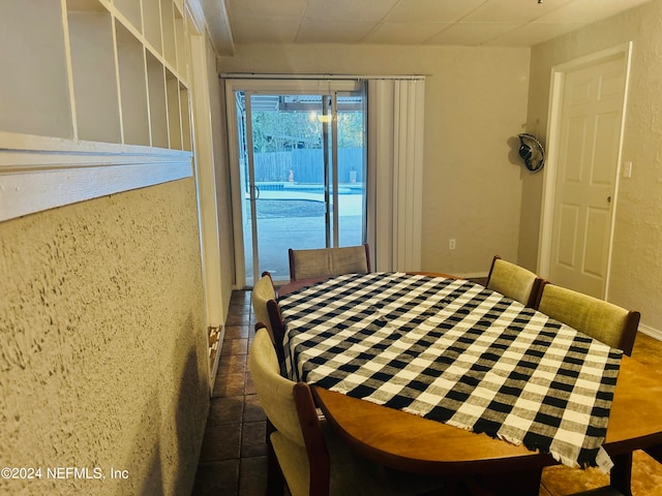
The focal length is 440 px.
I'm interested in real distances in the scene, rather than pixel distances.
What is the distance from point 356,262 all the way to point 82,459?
1.96 metres

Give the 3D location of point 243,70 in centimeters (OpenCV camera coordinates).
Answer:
(-83, -169, 420)

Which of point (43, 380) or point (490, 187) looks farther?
point (490, 187)

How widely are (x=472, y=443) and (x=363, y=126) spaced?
3.89 meters

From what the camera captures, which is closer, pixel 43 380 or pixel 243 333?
pixel 43 380

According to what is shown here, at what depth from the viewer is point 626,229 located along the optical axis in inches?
135

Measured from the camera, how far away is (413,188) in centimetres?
450

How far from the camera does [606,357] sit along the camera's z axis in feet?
4.32

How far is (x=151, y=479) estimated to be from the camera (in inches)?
45.7

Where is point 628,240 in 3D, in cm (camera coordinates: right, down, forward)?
(231, -6, 342)

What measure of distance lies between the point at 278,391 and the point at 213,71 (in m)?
3.25

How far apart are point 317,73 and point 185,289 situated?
124 inches

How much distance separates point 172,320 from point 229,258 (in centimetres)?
285

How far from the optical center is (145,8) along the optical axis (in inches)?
53.2

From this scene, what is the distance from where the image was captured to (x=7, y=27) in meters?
0.64

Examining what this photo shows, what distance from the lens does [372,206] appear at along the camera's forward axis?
4.52 metres

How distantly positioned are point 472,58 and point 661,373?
3.96 metres

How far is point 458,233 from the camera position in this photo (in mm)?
4773

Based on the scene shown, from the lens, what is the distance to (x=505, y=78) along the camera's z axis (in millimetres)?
4516

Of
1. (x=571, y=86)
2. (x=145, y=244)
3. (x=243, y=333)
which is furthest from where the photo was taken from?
(x=571, y=86)

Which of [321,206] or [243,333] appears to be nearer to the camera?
[243,333]

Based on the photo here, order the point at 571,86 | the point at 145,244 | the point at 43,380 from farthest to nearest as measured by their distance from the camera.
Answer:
1. the point at 571,86
2. the point at 145,244
3. the point at 43,380

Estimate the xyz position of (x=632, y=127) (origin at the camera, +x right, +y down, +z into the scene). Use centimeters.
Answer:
(228, -91, 333)
